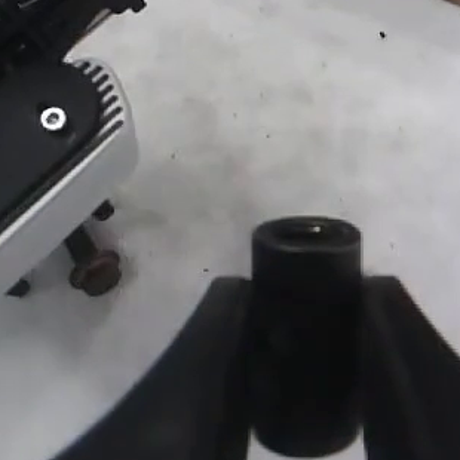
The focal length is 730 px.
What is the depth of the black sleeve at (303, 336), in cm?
10.9
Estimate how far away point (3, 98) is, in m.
0.167
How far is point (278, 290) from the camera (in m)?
0.107
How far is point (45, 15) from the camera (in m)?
0.226
